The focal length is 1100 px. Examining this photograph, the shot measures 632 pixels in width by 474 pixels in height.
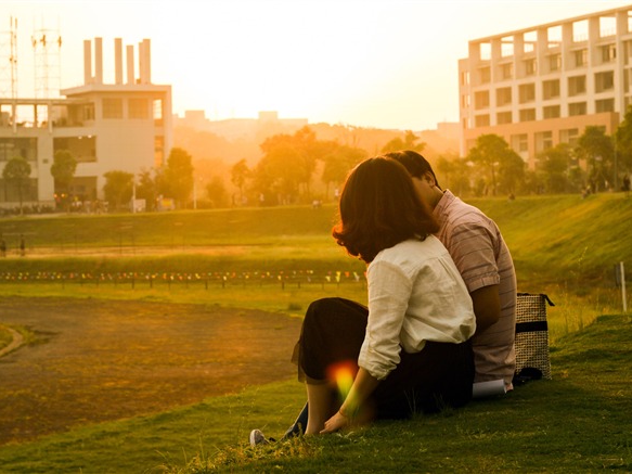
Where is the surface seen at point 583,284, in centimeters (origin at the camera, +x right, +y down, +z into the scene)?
(963, 172, 3950)

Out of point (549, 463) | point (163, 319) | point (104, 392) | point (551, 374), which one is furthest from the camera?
point (163, 319)

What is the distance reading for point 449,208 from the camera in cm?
741

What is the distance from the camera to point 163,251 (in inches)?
2745

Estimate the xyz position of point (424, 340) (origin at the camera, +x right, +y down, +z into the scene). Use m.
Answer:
(0.66, 0.63, 6.69)

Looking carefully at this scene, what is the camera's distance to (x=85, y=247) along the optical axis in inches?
3053

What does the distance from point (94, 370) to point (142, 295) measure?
2074cm

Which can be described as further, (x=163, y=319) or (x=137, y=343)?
(x=163, y=319)

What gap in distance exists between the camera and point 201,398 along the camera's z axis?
2162cm

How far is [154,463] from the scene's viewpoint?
1549 cm

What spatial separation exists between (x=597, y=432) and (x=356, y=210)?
6.38 ft

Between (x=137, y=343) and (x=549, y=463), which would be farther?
(x=137, y=343)

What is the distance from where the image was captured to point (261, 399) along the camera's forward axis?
19.8 metres

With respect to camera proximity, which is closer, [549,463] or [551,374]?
[549,463]

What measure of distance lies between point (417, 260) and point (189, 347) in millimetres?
24089

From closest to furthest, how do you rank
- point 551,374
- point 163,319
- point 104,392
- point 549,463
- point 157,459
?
1. point 549,463
2. point 551,374
3. point 157,459
4. point 104,392
5. point 163,319

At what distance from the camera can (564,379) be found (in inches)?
343

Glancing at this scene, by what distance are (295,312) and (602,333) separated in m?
25.8

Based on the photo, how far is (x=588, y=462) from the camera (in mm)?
5811

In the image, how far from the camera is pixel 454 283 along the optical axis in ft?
22.0

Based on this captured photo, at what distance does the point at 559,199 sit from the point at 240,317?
33.0 meters

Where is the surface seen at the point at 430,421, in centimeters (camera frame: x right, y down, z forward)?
(72, 116, 690)

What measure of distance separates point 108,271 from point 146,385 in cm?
3684
